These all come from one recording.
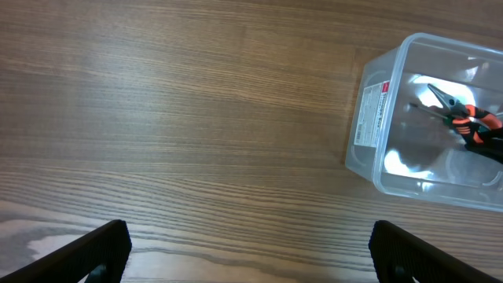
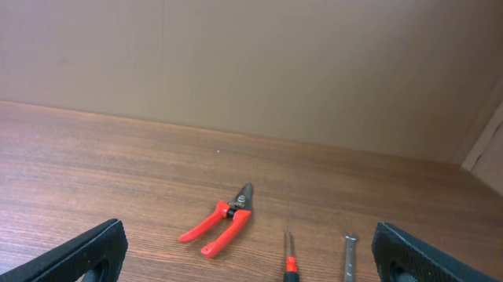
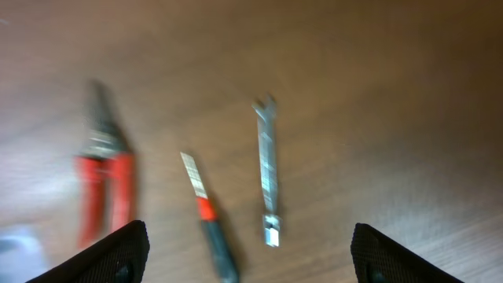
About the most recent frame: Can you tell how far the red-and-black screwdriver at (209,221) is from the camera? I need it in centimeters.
Looks like 25.5cm.
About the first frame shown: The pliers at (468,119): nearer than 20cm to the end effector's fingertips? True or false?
False.
